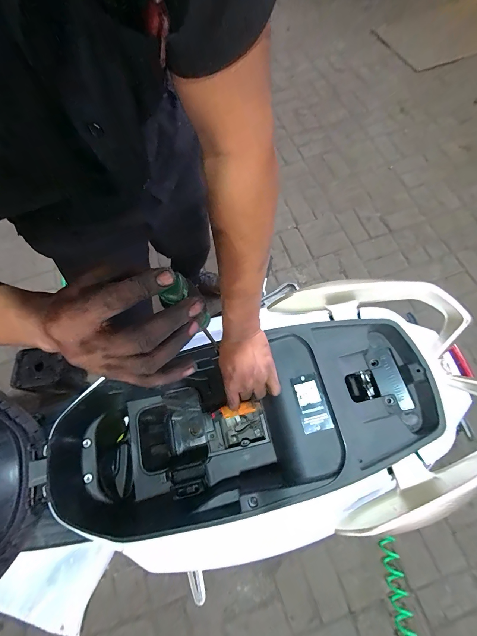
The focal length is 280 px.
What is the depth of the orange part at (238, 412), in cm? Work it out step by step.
Opposite edges: (220, 413), (256, 406)
True size ≈ 7.8 cm
Apparent size = √((256 - 220)² + (413 - 406)²) = 37 px
Depth = focal length × true size / apparent size = 280 × 7.8 / 37 = 59.0 cm
